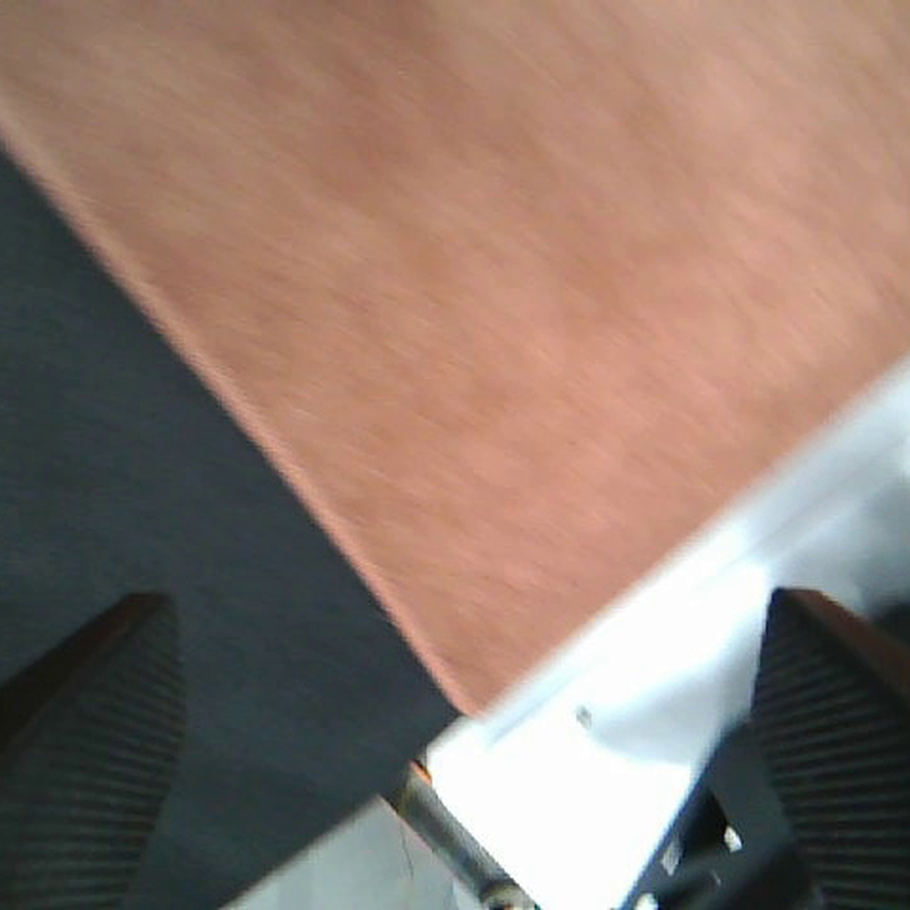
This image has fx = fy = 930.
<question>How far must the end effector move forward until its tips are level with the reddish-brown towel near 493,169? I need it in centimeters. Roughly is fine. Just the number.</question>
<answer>14</answer>
